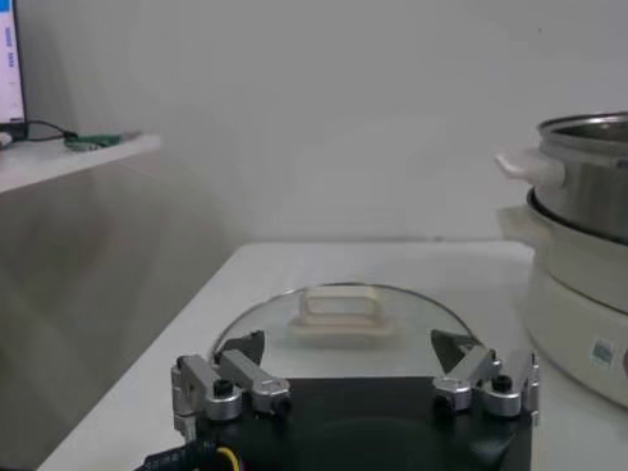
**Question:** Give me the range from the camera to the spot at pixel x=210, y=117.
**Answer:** 29.1 in

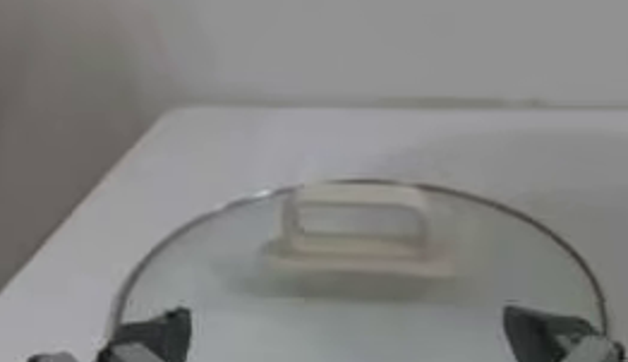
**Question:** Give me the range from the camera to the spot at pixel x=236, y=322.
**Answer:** 18.0 in

